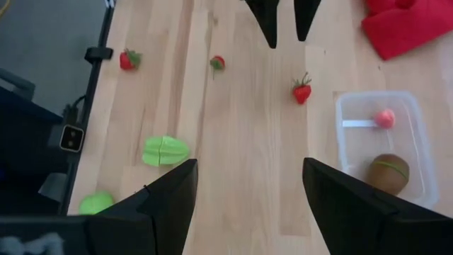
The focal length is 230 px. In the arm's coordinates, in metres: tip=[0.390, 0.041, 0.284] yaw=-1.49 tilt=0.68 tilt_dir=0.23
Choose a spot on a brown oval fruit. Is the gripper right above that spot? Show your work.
Brown oval fruit: pixel (387, 178)
Where the gripper would land: (253, 192)
Gap right in the image ≈ 0.192 m
Gap up in the image ≈ 0.016 m
Image right, in the arm's axes = (cos(yaw), sin(yaw)) = (cos(-1.49), sin(-1.49)) = (0.081, -0.997)
Image up, in the arm's axes = (-sin(yaw), cos(yaw)) = (0.997, 0.081)
Move = gap right × image right + gap up × image up = 0.192 × (0.081, -0.997) + 0.016 × (0.997, 0.081) = (0.032, -0.190) m
New position = tip + move = (0.390, 0.041) + (0.032, -0.190) = (0.422, -0.149) m
Length of the move = √(0.032² + (-0.190)²) = 0.193 m
Lined up (within 0.02 m)? 0.193 ≥ 0.02, so no
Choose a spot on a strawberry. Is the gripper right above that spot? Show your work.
Strawberry: pixel (129, 57)
Where the gripper would land: (253, 192)
Gap right in the image ≈ -0.231 m
Gap up in the image ≈ 0.254 m
Image right, in the arm's axes = (cos(yaw), sin(yaw)) = (cos(-1.49), sin(-1.49)) = (0.081, -0.997)
Image up, in the arm's axes = (-sin(yaw), cos(yaw)) = (0.997, 0.081)
Move = gap right × image right + gap up × image up = -0.231 × (0.081, -0.997) + 0.254 × (0.997, 0.081) = (0.235, 0.251) m
New position = tip + move = (0.390, 0.041) + (0.235, 0.251) = (0.625, 0.292) m
Length of the move = √(0.235² + 0.251²) = 0.344 m
Lined up (within 0.02 m)? 0.344 ≥ 0.02, so no
